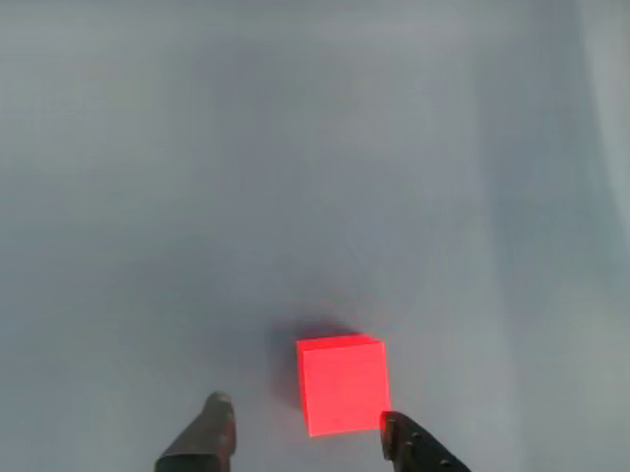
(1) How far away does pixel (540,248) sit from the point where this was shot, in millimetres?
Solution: 182 millimetres.
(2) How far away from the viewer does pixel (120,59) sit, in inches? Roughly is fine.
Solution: It's 7 inches away.
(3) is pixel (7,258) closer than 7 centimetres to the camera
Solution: no
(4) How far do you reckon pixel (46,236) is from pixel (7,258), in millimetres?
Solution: Best guess: 16 millimetres.
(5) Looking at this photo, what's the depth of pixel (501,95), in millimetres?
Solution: It's 188 millimetres away.
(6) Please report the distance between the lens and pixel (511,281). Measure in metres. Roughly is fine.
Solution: I'd estimate 0.18 metres.
